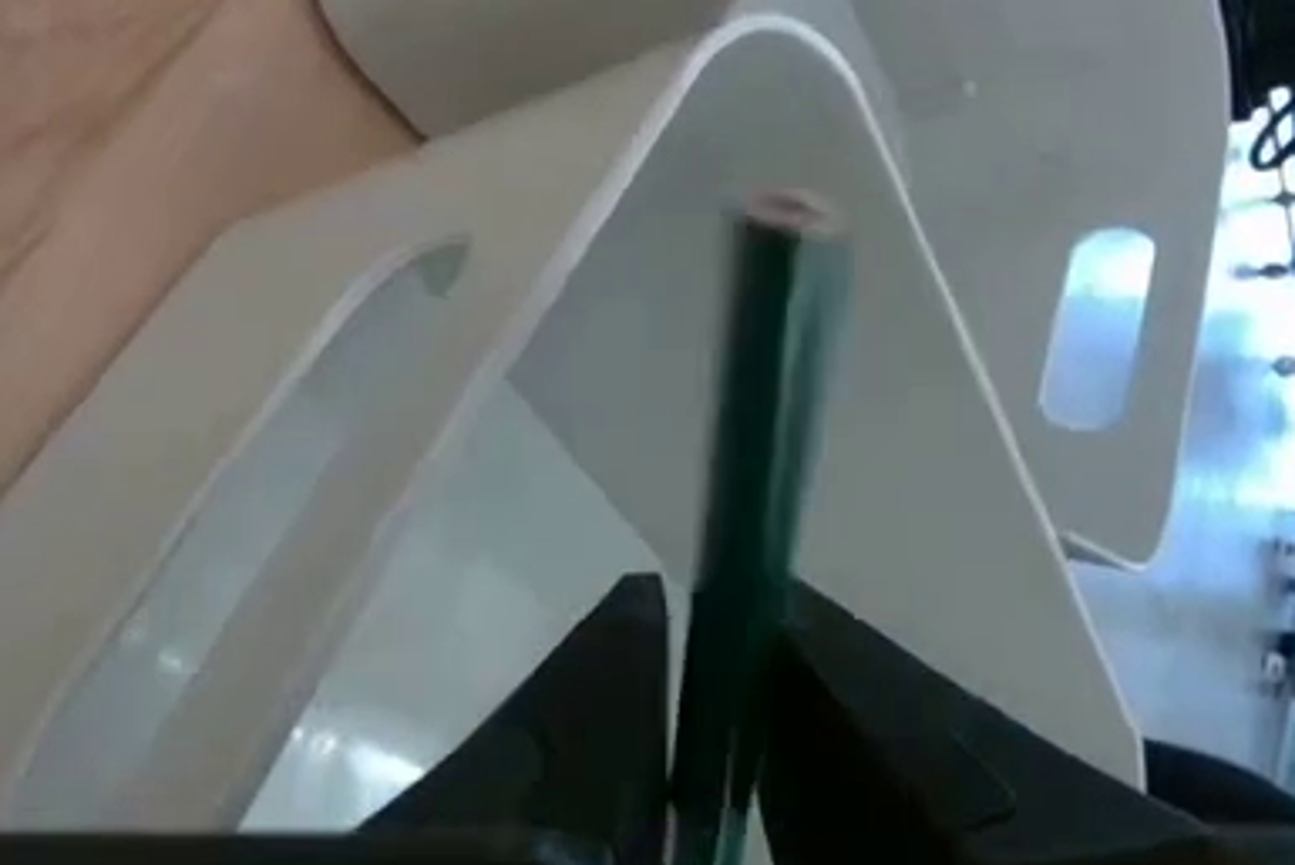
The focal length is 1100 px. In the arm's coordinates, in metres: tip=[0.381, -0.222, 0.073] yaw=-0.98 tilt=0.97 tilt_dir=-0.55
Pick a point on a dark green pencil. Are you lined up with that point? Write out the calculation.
Dark green pencil: pixel (792, 250)
Spot straight below the gripper: (253, 569)
Offset right in the picture ≈ -0.025 m (measured in the arm's xy plane; from this camera angle, the point appears right of the landing spot)
Offset up in the picture ≈ 0.031 m
Picture right, in the arm's axes = (cos(yaw), sin(yaw)) = (cos(-0.98), sin(-0.98)) = (0.557, -0.830)
Picture up, in the arm's axes = (-sin(yaw), cos(yaw)) = (0.830, 0.557)
Move = offset right × picture right + offset up × picture up = -0.025 × (0.557, -0.830) + 0.031 × (0.830, 0.557) = (0.012, 0.038) m
New position = tip + move = (0.381, -0.222) + (0.012, 0.038) = (0.393, -0.184) m
Length of the move = √(0.012² + 0.038²) = 0.040 m
Lined up (within 0.02 m)? 0.040 ≥ 0.02, so no
